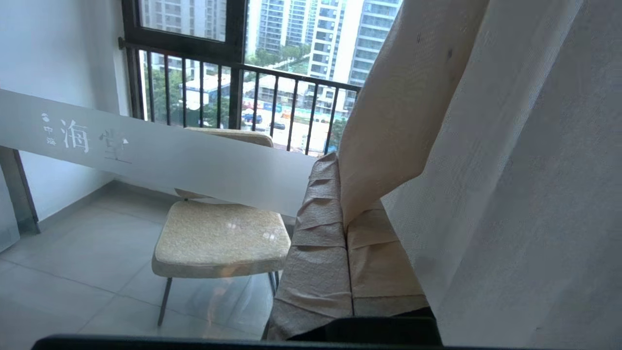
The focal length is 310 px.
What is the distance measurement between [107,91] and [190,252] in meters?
1.334

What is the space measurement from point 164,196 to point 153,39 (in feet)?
3.397

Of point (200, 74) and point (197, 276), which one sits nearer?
point (197, 276)

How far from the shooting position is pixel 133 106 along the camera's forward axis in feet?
6.961

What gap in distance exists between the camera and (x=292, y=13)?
176.9cm

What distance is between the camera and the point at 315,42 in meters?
1.799

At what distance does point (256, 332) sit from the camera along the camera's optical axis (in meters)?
1.498

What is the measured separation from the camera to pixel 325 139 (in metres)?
1.968

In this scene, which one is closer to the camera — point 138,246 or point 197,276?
point 197,276

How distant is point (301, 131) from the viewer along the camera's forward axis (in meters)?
1.971

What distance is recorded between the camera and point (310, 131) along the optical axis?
195.9cm

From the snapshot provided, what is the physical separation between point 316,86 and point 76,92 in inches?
56.07

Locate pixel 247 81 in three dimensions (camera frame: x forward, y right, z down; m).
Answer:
(1.945, -0.407, -0.613)

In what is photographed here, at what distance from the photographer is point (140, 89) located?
2.080 m

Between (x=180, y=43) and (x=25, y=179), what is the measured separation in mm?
1137

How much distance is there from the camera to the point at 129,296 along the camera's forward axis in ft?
5.189

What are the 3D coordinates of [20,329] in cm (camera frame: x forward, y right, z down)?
(137.4, -126.7, 63.9)

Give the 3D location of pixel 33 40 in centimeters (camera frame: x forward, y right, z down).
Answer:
(158.5, -141.4, -71.7)

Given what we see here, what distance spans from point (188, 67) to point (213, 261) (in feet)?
4.228

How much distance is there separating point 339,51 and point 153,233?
1.569m

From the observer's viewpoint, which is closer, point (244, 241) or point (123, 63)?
point (244, 241)
